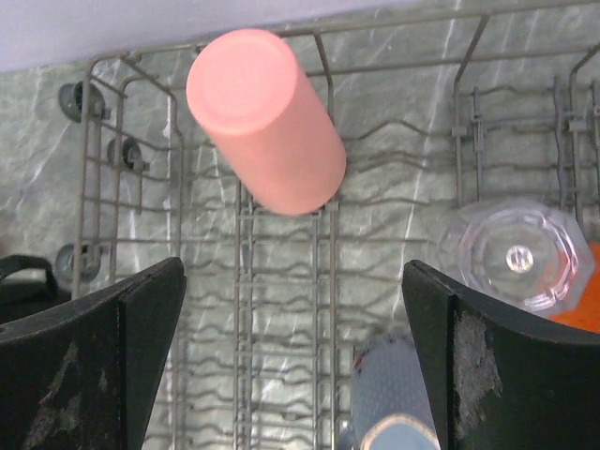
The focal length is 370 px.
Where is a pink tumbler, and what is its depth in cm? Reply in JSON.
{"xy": [253, 98], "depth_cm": 18.8}
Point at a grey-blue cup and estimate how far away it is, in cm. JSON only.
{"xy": [392, 419], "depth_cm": 20.2}
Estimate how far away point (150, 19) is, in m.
0.32
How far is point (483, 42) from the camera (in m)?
0.30
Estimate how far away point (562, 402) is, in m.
0.06
